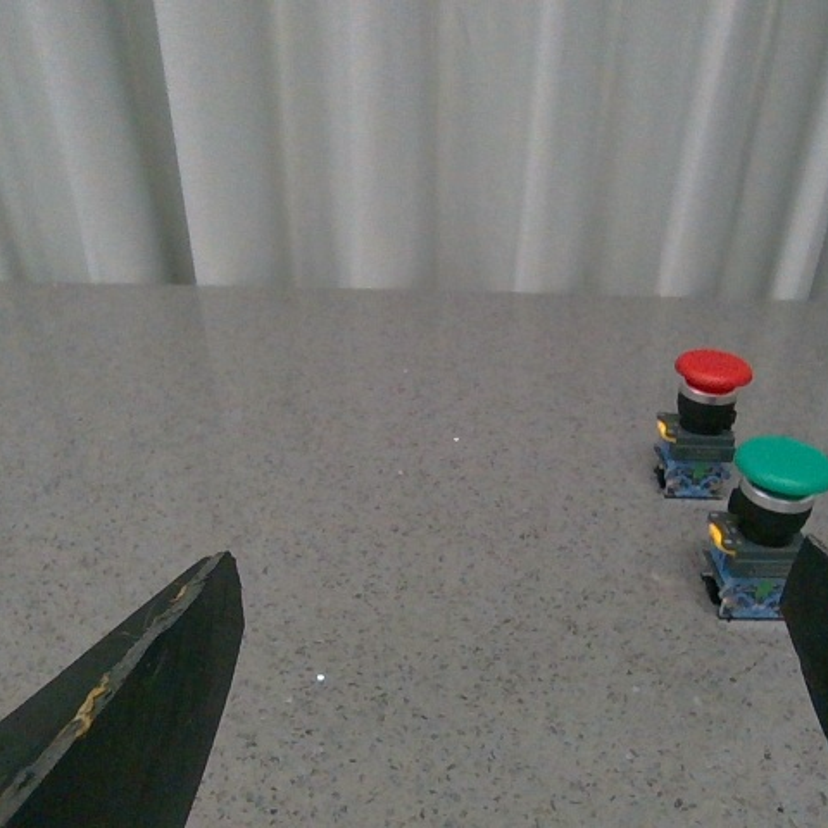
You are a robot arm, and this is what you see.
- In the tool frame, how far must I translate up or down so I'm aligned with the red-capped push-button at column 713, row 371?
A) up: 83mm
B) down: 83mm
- B
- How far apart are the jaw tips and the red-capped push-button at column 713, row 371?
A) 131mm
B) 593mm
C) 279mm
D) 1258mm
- C
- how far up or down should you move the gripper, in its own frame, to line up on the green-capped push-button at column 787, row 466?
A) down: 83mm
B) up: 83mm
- A
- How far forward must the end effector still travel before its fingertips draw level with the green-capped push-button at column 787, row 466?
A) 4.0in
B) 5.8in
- B
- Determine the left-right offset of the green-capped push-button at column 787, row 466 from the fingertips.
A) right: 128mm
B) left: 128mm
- A
